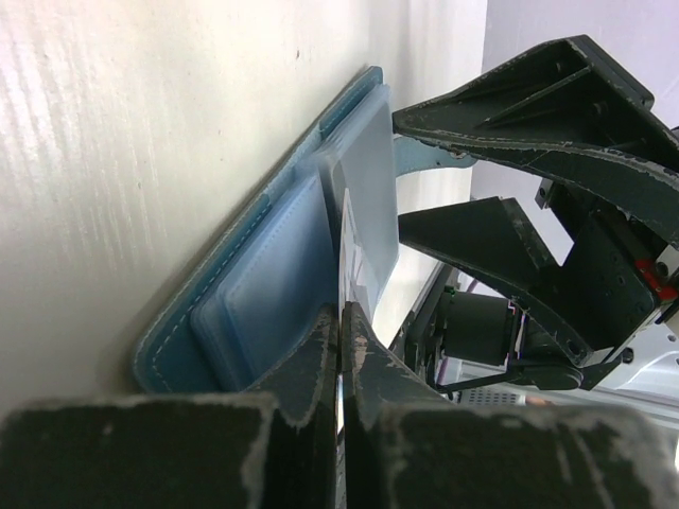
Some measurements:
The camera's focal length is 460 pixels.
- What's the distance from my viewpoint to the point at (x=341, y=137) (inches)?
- 6.1 in or so.
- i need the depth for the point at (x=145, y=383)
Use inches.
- It's 3.7 in away.
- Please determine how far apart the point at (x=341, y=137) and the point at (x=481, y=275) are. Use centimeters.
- Roughly 12.1 cm.
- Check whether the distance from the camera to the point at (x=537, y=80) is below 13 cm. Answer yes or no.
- No.
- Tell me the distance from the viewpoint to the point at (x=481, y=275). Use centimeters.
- Looks like 23.8 cm.
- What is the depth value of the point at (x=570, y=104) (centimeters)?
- 18.2 cm, roughly.
